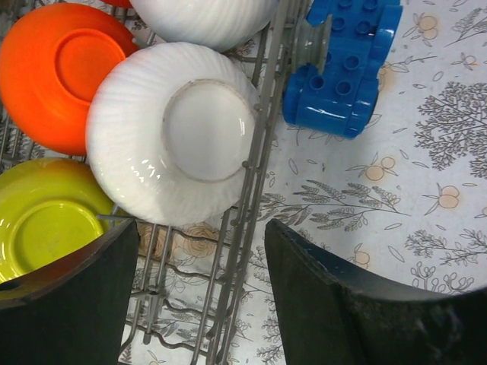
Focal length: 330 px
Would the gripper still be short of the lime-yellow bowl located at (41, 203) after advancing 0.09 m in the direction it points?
No
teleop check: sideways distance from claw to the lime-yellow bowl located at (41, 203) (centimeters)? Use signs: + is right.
-10.1
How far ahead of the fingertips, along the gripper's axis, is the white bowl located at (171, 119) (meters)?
0.048
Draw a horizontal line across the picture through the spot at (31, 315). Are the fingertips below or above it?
Above
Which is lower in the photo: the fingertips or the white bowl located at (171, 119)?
The fingertips
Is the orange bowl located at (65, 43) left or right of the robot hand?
left
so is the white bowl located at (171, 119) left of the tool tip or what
Yes
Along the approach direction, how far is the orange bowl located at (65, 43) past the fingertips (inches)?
4.5
